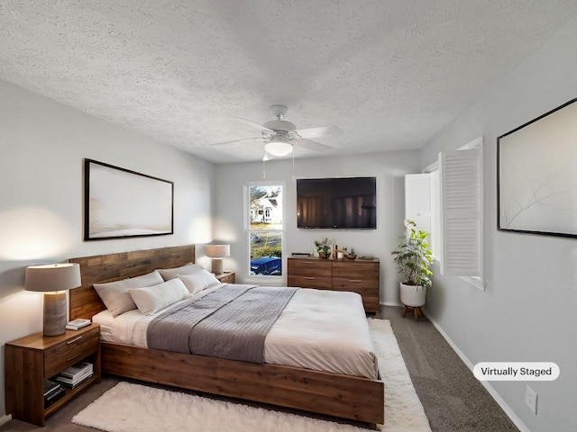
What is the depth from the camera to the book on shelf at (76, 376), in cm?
233.2
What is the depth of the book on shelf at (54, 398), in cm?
213.7
